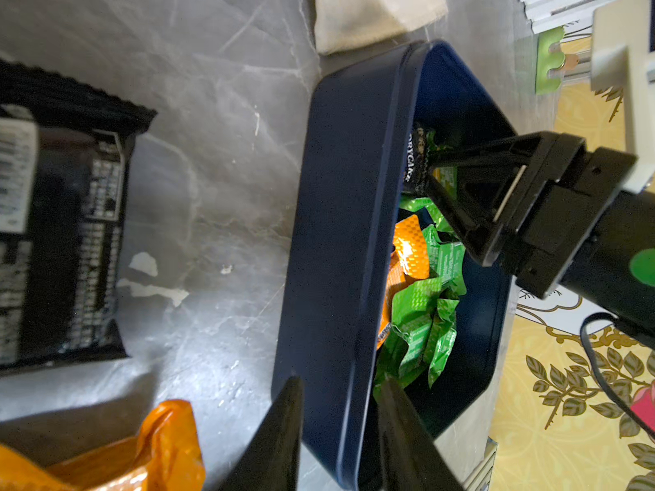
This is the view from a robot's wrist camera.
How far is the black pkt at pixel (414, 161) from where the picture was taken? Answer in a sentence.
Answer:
The black pkt at pixel (414, 161) sits about 17.1 centimeters away.
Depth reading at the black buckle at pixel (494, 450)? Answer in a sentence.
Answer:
I don't see a black buckle.
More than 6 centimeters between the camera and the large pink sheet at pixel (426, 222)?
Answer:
I can't see the large pink sheet here.
